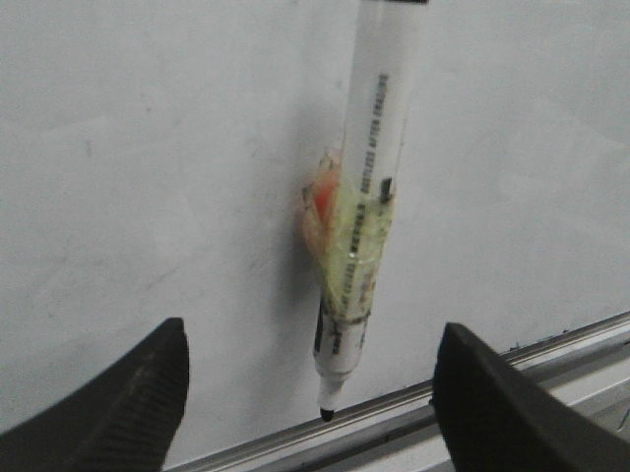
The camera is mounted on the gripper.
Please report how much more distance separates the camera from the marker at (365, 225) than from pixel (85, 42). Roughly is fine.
22 mm more distance.
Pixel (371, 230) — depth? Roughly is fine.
Roughly 129 mm.
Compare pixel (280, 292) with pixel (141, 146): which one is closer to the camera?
The closer one is pixel (141, 146).
